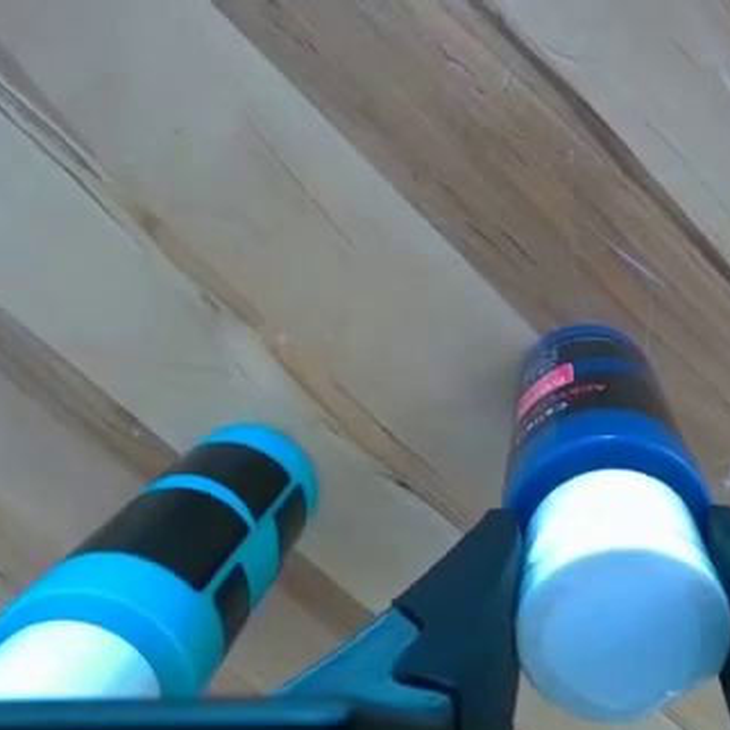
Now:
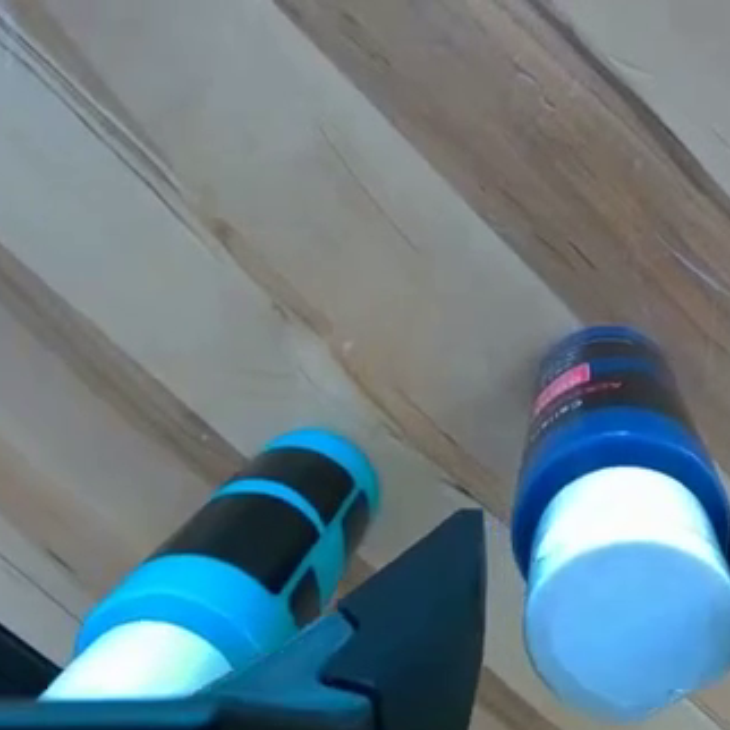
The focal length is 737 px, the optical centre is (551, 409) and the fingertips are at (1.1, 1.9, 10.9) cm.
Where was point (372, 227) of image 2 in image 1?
[305, 218]
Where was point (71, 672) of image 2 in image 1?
out of view
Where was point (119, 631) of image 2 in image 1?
[31, 630]
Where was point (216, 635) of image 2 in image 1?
[135, 635]
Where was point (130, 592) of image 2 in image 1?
[45, 591]
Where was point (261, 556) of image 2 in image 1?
[187, 553]
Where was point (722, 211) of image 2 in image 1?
[656, 203]
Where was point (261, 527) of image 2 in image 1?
[189, 523]
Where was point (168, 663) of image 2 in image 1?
[85, 663]
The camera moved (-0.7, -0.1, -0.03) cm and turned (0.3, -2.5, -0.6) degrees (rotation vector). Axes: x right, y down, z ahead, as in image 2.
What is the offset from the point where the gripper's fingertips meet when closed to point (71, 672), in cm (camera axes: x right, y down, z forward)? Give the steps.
Same point in image 1: out of view, so can't triangulate
Estimated depth ≈ 10.7 cm
Right of the camera ≈ -7.1 cm
Down from the camera ≈ 3.9 cm
From the fingertips = (right, down, depth) - fingertips = (-7.1, 3.9, 10.7) - (1.1, 1.9, 10.9) = (-8.2, 2.0, -0.2) cm
Would the fingertips close on that exact spot? no
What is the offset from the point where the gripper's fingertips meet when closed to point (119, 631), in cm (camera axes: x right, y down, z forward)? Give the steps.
Same point in image 1: (31, 630)
Lens distortion: small
Without the rotation = (31, 630) rotated by (-0.3, 2.5, 0.6) degrees = (75, 623)
Parallax in x = 75 - 119 = -44 px
Pixels from centre = 75 - 551 = -476 px
Depth = (focal length * move right - pixels from centre * move ahead) / parallax = (737 * (-0.7) - (-476) * (-0.03)) / (-44) = (-515.9 - 14.28) / (-44) = -530.18 / (-44) = 12.0 cm
Right of the camera = (x - centre x) * depth / focal length = (119 - 551) * 12.0 / 737 = -7.0 cm
Down from the camera = (y - centre y) * depth / focal length = (631 - 409) * 12.0 / 737 = 3.6 cm
From the fingertips = (right, down, depth) - fingertips = (-7.0, 3.6, 12.0) - (1.1, 1.9, 10.9) = (-8.1, 1.7, 1.1) cm
Would the fingertips close on that exact spot? no
